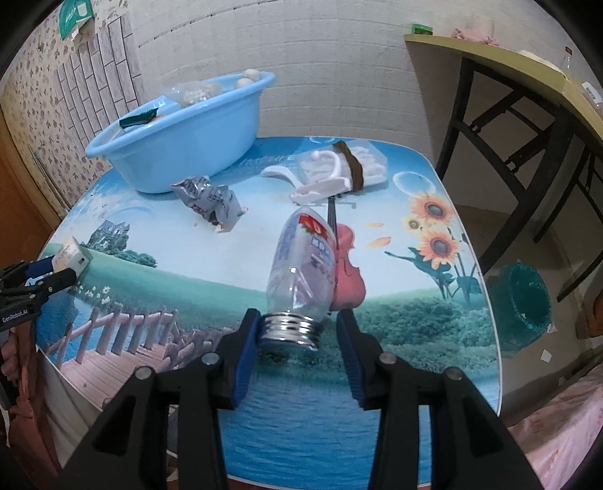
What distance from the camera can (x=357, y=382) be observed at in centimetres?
7.3

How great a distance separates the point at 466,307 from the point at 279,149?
0.867 feet

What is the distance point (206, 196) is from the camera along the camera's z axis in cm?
16.8

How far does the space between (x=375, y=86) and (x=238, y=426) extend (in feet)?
2.658

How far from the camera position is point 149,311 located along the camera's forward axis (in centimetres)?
14.1

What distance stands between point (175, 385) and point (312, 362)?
0.077 meters

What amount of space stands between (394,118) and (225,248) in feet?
2.421

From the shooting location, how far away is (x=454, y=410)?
4.6 cm

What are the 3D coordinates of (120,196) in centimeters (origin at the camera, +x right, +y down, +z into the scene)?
(-25.8, -8.3, 25.2)

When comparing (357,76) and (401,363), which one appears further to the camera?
(357,76)

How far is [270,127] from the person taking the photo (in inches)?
28.13

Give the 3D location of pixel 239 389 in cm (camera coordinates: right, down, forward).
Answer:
(-2.1, 4.8, 7.0)

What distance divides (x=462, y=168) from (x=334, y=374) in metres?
0.966

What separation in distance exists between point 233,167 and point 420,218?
0.686 ft

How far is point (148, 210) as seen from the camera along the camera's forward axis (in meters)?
0.217

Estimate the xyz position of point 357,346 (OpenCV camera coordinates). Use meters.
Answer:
(0.023, 0.036, 0.083)

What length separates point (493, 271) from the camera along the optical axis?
0.727 meters

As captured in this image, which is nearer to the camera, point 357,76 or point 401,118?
point 357,76

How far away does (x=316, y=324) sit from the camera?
10.8 centimetres

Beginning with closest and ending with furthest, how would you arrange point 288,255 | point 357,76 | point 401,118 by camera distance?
point 288,255, point 357,76, point 401,118

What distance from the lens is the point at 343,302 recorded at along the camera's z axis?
14.1cm

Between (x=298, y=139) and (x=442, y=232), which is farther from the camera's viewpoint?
(x=298, y=139)

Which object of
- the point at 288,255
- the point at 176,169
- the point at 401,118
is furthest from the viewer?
the point at 401,118
